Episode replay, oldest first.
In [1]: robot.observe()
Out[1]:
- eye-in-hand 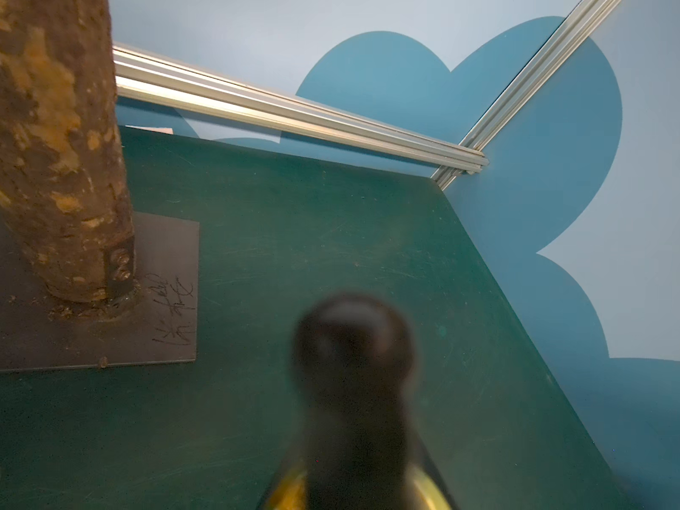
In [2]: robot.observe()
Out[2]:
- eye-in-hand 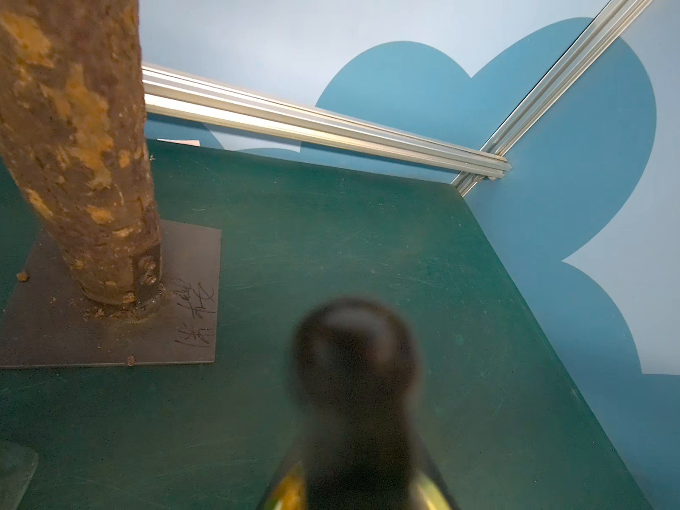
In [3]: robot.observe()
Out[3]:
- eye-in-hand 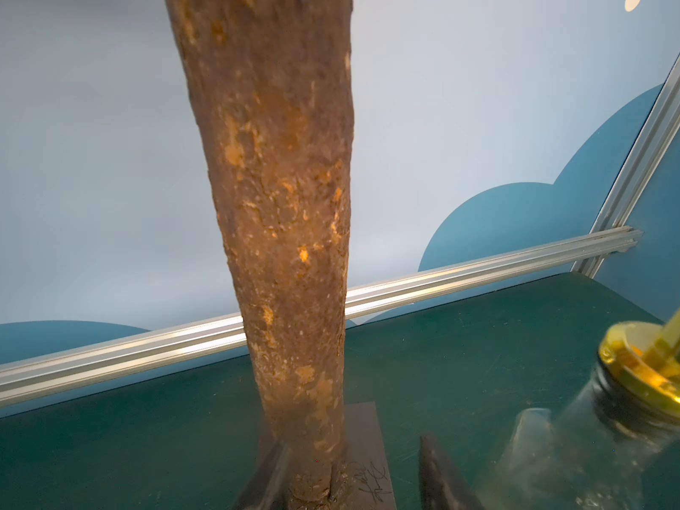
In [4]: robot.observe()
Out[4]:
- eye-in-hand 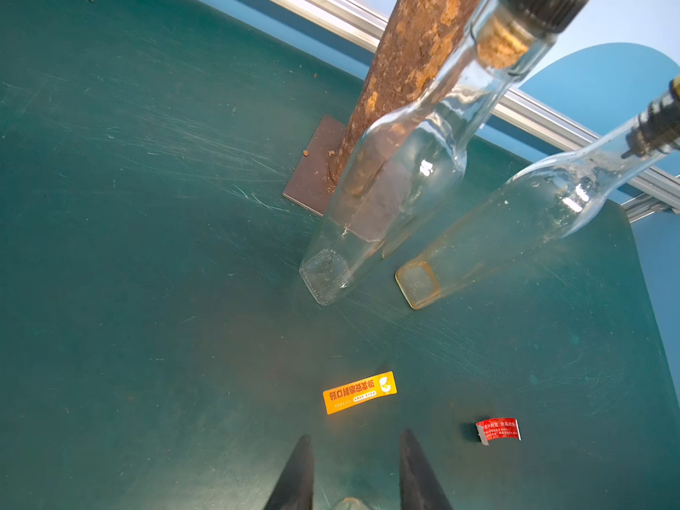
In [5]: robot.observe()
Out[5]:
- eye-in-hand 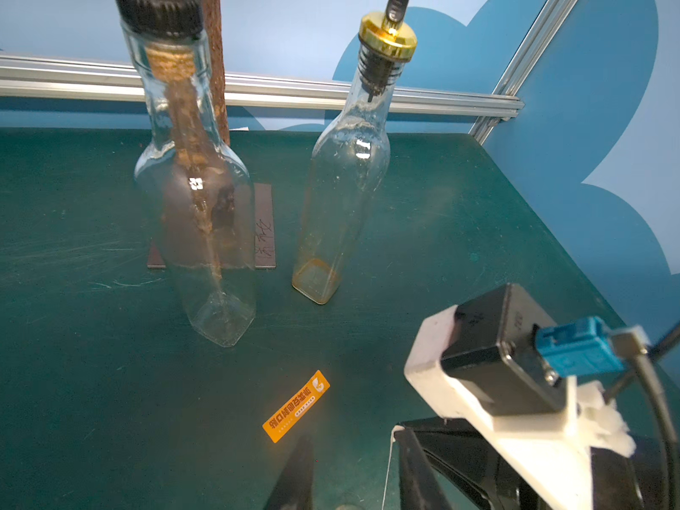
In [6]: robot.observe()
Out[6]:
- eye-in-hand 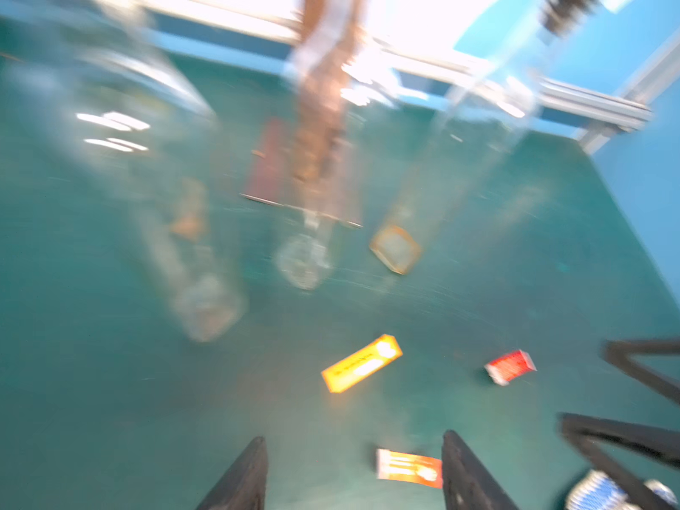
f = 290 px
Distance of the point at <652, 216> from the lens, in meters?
Close to 0.518 meters.
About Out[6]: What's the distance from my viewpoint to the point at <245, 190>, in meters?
I'd say 0.349 meters.
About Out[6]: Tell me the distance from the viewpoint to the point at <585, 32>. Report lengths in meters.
The camera is 0.477 meters from the point at <585, 32>.
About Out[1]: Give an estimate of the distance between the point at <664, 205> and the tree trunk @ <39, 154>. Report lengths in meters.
It comes to 0.661 meters.
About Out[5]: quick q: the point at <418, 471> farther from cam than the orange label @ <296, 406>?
no
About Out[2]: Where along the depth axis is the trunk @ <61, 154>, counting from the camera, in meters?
Looks like 0.127 meters.
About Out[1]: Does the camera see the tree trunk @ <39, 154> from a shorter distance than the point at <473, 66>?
yes
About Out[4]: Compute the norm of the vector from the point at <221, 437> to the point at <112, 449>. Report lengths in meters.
roughly 0.076 meters
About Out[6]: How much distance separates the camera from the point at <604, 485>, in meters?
It's roughly 0.269 meters from the lens.
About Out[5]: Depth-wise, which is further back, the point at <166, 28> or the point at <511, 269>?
The point at <511, 269> is the more distant one.
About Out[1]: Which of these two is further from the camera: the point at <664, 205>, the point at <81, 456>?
The point at <664, 205>.
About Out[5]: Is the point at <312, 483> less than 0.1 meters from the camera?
yes
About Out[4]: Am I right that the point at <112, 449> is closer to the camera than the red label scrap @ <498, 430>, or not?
yes
